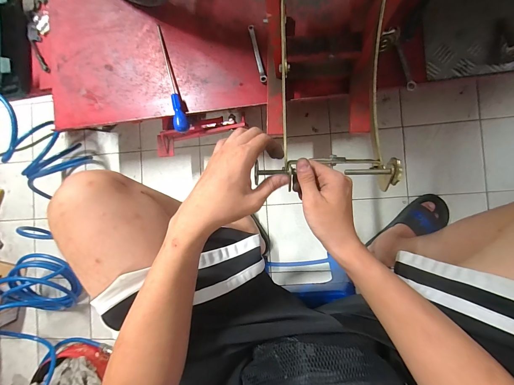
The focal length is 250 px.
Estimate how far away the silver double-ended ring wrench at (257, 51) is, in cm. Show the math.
Edges: (251, 25), (264, 83)
True size parallel to the image plane ≈ 13.8 cm
Size in the image = √((264 − 251)² + (83 − 25)²) = 59 px
Distance = focal length × true size / size in the image = 250 × 13.8 / 59 = 58.5 cm
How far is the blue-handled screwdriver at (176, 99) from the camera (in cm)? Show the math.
Edges: (159, 26), (181, 133)
True size parallel to the image plane ≈ 25.9 cm
Size in the image = √((181 − 159)² + (133 − 26)²) = 109 px
Distance = focal length × true size / size in the image = 250 × 25.9 / 109 = 59.4 cm
